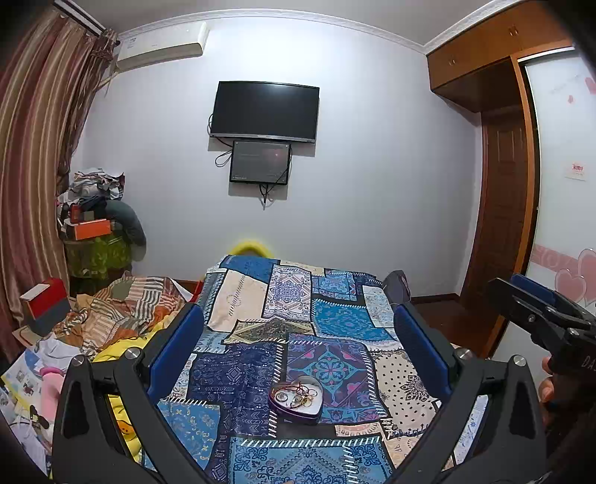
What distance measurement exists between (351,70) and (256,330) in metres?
1.885

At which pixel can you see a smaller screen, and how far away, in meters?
[260, 162], 1.459 meters

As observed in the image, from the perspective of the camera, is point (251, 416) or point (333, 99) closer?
point (251, 416)

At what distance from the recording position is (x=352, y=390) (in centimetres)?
38.6

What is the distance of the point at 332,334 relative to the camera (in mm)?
623

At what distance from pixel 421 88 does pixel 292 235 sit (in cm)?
178.1

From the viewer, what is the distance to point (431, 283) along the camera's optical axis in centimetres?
195.7

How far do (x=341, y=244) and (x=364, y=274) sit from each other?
0.711 m

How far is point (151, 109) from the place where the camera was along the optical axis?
1315 millimetres

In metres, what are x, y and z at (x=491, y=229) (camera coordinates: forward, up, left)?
(1.573, 0.101, -1.797)

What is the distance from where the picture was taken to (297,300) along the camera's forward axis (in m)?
0.839

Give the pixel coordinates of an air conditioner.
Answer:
(164, 44)

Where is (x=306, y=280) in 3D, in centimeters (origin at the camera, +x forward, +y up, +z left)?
(94.7, -16.8, -3.0)

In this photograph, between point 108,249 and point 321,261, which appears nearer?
point 108,249

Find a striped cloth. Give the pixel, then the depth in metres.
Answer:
[126,305], 0.805 metres

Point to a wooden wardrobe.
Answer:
(500, 48)

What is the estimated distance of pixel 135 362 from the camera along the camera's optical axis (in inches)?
2.40

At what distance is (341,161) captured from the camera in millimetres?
1597

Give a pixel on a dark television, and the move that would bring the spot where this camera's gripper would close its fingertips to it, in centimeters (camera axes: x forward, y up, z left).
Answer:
(264, 110), offset (125.5, 92.5, 23.8)

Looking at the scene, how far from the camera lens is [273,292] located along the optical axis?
861 mm

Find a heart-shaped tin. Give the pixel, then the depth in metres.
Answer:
[296, 399], 0.330 metres

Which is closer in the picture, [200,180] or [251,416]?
[251,416]

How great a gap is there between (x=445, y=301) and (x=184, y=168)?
268.7 cm
